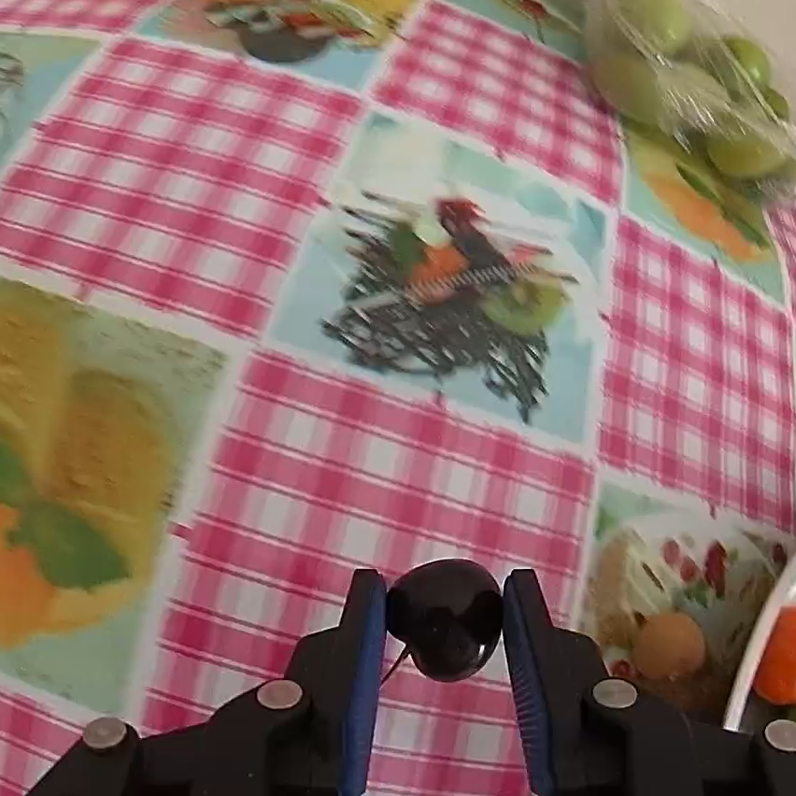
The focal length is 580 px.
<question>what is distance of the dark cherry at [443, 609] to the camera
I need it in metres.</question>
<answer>The camera is 0.119 m from the dark cherry at [443, 609].</answer>
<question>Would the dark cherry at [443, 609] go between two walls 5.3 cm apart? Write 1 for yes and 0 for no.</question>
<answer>1</answer>
